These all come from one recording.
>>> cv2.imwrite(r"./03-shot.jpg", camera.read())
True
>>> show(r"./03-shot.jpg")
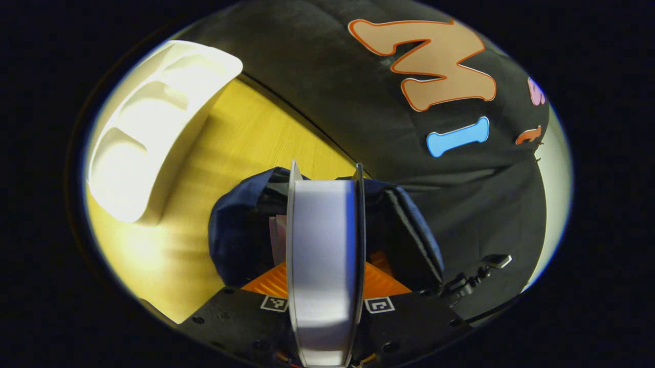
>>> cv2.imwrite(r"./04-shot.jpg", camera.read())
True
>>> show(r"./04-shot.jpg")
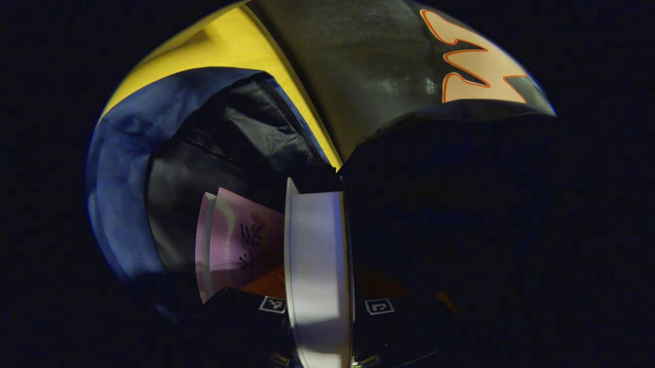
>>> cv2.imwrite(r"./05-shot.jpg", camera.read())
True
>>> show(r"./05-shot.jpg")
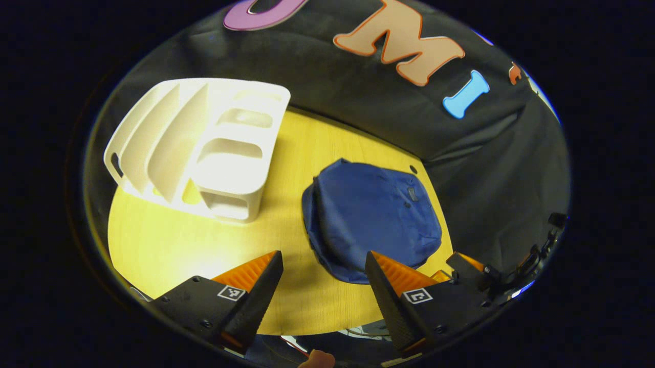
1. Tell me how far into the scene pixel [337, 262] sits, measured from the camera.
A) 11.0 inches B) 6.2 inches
A
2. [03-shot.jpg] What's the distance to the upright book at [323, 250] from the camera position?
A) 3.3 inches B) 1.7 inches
A
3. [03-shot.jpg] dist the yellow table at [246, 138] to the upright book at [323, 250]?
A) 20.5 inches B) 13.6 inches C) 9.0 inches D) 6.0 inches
B
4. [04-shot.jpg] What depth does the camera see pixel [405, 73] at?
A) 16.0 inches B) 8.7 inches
B
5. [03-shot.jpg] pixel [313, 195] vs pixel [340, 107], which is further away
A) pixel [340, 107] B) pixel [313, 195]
A
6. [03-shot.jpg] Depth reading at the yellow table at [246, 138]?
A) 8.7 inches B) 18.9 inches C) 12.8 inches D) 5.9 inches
C
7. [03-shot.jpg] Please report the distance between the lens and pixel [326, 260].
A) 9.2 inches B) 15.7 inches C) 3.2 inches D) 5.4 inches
C
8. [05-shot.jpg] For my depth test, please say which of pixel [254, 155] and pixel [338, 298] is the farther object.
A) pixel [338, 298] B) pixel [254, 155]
A
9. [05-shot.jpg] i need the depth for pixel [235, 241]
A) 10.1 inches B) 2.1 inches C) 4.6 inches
A
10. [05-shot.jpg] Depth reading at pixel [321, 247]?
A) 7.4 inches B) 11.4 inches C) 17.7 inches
B
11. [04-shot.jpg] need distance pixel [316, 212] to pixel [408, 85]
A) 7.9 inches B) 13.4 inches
B
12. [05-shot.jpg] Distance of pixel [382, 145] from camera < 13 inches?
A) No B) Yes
A
